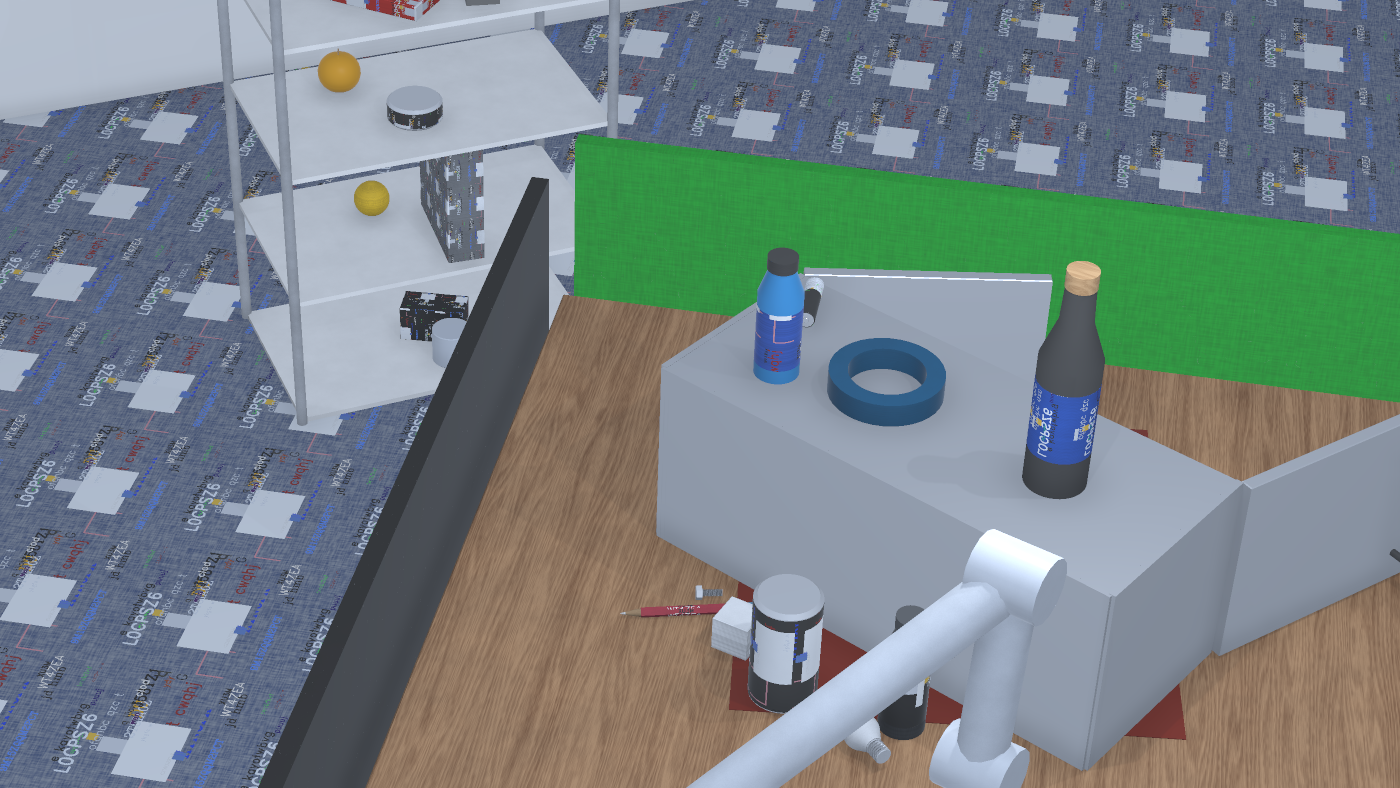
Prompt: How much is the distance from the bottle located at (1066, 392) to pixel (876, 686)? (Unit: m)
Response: Close to 0.42 m.

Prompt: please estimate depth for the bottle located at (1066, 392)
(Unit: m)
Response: Roughly 2.40 m.

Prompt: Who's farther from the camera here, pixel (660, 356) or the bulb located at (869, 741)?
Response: That would be pixel (660, 356).

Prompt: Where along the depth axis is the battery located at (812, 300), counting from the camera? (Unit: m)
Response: The depth is 2.69 m.

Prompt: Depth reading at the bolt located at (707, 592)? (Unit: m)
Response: I'd estimate 2.66 m.

